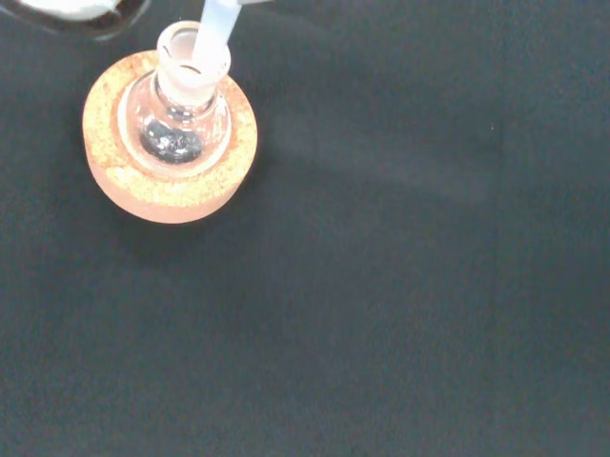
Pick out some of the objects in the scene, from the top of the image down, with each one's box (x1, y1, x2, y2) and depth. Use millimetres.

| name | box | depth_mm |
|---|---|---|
| dark round bowl | [0, 0, 151, 40] | 306 |
| clear glass flask | [117, 21, 232, 177] | 250 |
| round cork ring | [83, 51, 257, 224] | 264 |

